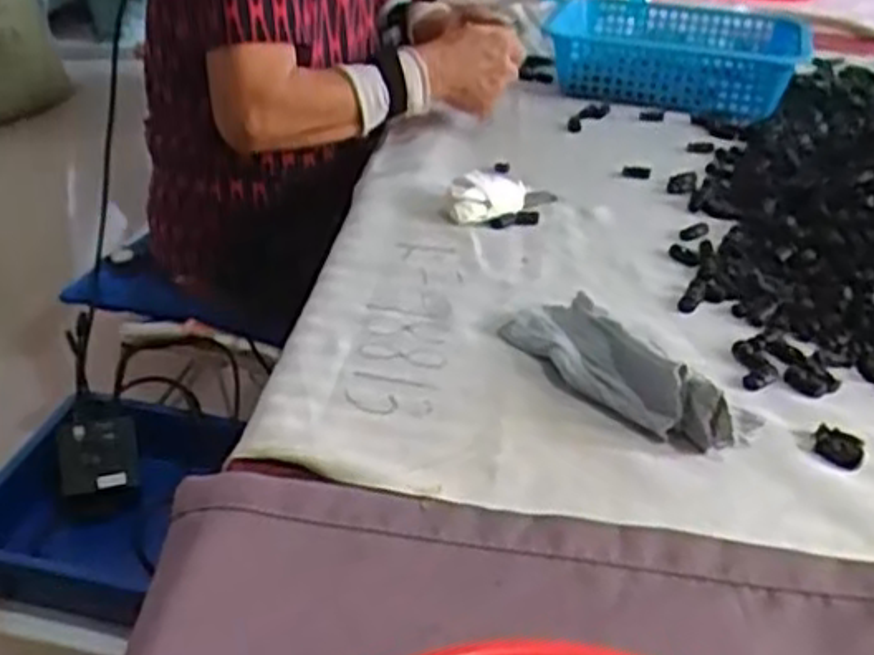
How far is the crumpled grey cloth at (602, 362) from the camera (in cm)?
65.0
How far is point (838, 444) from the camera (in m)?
0.60
